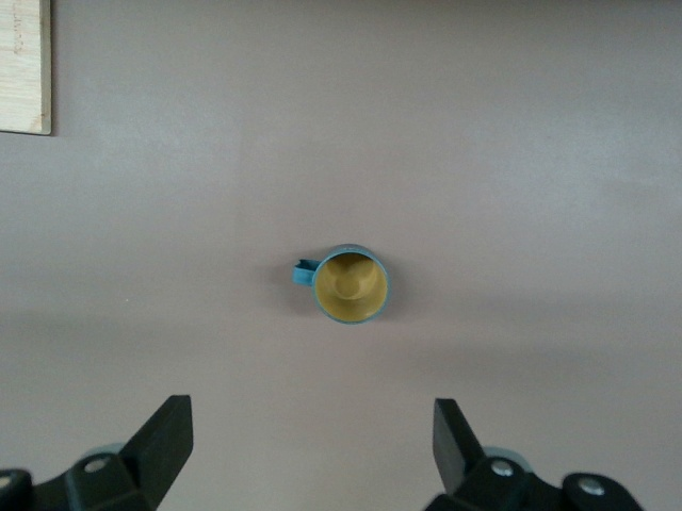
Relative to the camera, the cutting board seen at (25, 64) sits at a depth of 48.6 cm.
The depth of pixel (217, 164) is 51.3 cm.
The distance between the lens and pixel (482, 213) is 52.1 cm.
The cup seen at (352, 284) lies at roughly 53.1 cm from the camera.
